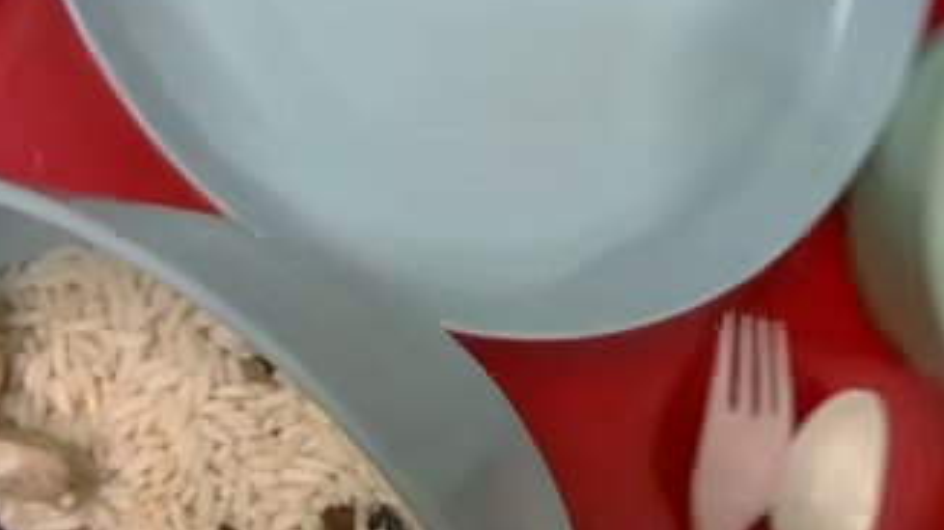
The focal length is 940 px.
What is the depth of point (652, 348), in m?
0.23
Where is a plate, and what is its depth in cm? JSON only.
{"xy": [464, 68], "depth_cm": 20.2}
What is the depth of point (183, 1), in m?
0.18
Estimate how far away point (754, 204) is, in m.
0.22
